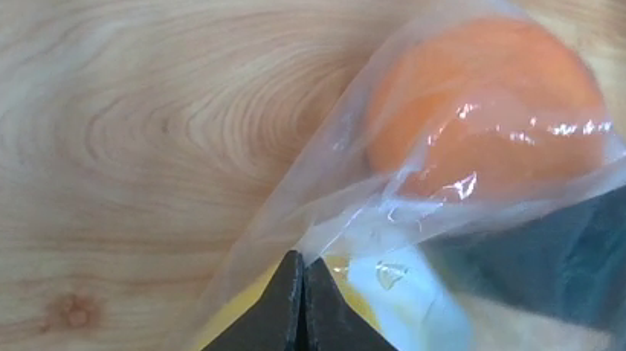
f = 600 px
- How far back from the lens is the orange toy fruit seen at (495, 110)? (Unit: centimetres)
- 19.6 centimetres
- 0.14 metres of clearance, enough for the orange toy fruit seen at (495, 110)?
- yes
